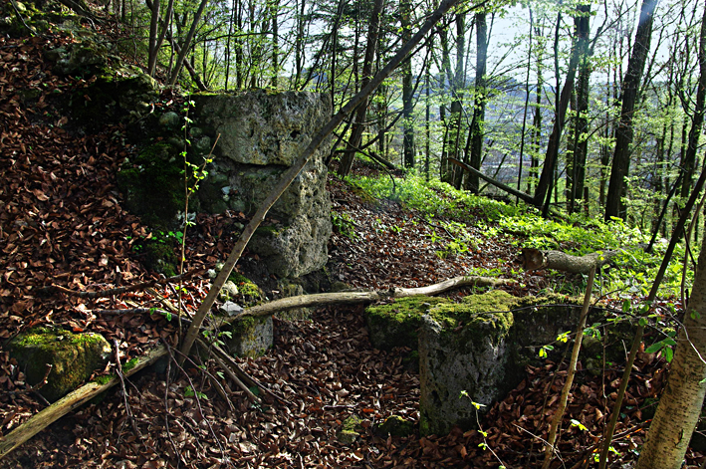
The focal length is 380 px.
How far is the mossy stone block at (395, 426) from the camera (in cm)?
372.5
